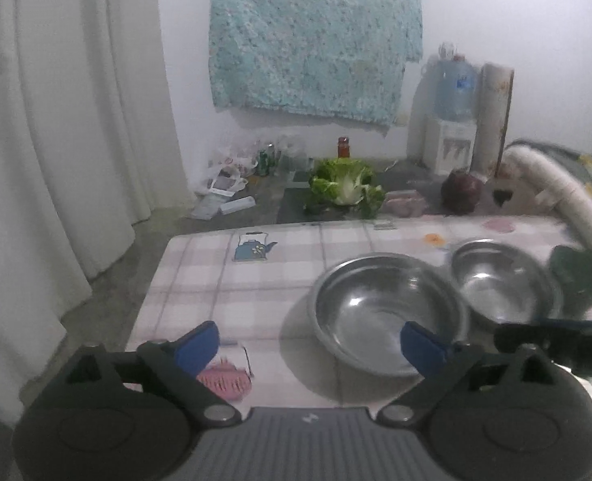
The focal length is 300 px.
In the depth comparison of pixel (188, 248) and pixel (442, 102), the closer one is pixel (188, 248).
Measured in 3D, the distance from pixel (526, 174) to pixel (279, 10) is 167.1 cm.
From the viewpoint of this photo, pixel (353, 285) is 34.3 cm away.
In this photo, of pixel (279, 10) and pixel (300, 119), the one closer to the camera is pixel (279, 10).
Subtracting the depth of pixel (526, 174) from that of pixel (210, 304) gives -26.8 cm.
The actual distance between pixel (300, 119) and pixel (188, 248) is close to 166.3 cm.
